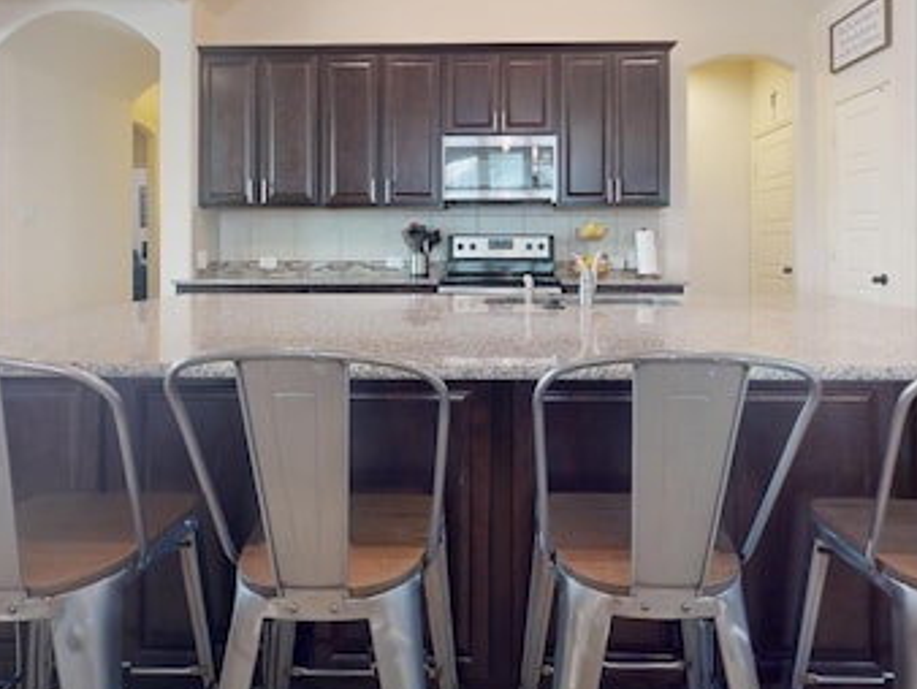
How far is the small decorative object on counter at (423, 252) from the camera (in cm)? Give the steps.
Edges: (421, 222), (421, 277)
Real size ~ 34.7 cm
Size in pixels = 277 - 222 = 55 px
Focal length ~ 760 px
Distance from the camera = focal length * real size / size in pixels = 760 * 34.7 / 55 = 479.5 cm
